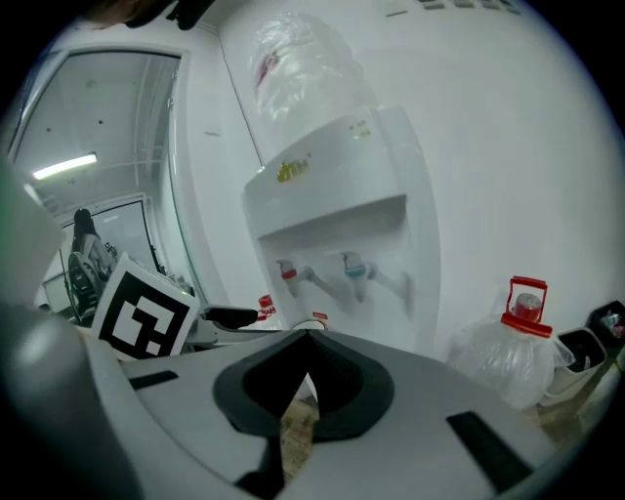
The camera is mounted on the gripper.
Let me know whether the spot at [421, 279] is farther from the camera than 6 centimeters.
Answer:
Yes.
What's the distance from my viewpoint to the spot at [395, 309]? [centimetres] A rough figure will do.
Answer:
19
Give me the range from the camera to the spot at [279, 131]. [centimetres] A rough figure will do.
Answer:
45
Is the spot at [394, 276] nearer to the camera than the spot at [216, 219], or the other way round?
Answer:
spot at [394, 276]
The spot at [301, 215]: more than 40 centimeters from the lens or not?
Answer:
No.
